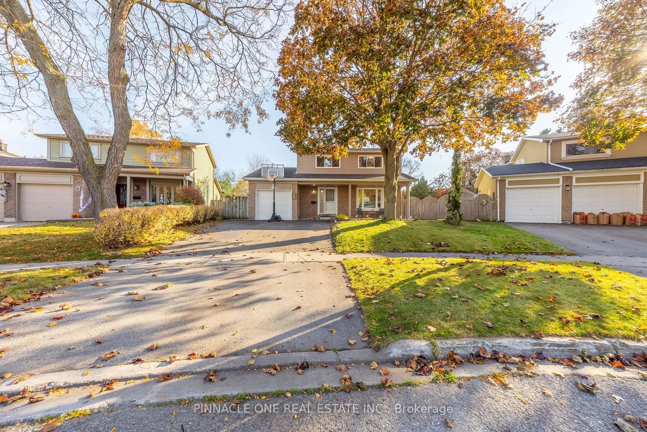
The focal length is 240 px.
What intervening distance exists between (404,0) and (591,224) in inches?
658

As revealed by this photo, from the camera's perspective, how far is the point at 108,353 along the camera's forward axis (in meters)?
2.85

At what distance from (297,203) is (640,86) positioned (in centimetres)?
1832

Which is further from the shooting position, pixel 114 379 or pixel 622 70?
pixel 622 70

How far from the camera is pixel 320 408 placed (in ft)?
7.02

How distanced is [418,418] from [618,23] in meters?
15.8

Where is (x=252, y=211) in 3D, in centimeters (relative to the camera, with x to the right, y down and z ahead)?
(-547, -34, 1852)

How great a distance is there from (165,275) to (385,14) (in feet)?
31.1

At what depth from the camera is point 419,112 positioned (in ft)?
27.2

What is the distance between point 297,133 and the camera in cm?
1068

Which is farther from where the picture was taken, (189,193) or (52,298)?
(189,193)

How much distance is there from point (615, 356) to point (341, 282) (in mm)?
3896

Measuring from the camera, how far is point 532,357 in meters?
2.92

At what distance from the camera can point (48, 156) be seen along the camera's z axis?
17812mm

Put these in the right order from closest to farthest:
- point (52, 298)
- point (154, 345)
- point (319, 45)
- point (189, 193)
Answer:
point (154, 345), point (52, 298), point (319, 45), point (189, 193)

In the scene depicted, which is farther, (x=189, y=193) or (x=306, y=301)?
(x=189, y=193)

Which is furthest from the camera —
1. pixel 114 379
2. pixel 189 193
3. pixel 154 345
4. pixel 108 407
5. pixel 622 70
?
pixel 189 193

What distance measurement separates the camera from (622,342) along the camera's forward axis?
3.08m

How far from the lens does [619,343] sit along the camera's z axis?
120 inches

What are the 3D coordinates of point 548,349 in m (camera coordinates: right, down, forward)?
(2.80, 1.66, 3.00)

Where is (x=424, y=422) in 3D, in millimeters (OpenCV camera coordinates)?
(845, 1732, 2023)

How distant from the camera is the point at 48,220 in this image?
637 inches

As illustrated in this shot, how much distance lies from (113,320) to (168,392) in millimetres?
2133
